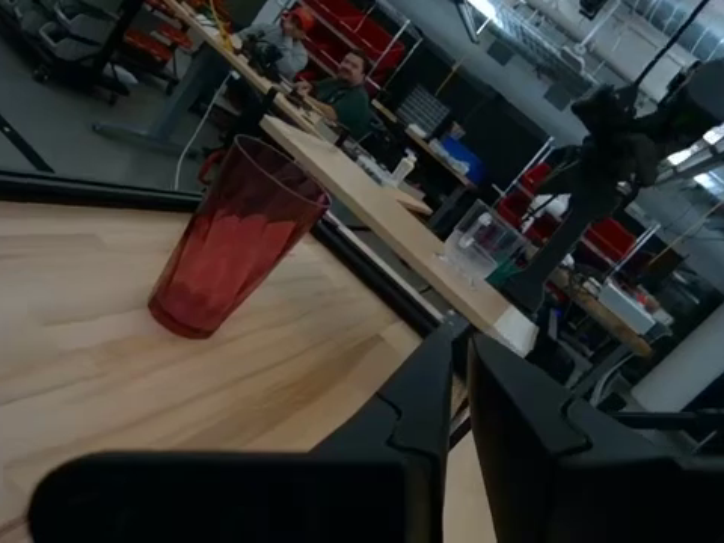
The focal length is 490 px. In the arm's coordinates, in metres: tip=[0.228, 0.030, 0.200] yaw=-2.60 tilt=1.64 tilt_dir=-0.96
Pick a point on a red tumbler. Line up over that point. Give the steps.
Red tumbler: pixel (233, 234)
Where the gripper would land: below the picture
Error right in the picture ≈ -0.104 m
Error up in the picture ≈ 0.269 m
Picture right, in the arm's axes = (cos(yaw), sin(yaw)) = (cos(-2.60), sin(-2.60)) = (-0.857, -0.516)
Picture up, in the arm's axes = (-sin(yaw), cos(yaw)) = (0.516, -0.857)
Move = error right × picture right + error up × picture up = -0.104 × (-0.857, -0.516) + 0.269 × (0.516, -0.857) = (0.228, -0.177) m
Target = tip + move = (0.228, 0.030) + (0.228, -0.177) = (0.456, -0.147) m
Length of the move = √(0.228² + (-0.177)²) = 0.289 m
Already lined up (within 0.02 m)? 0.289 ≥ 0.02, so no
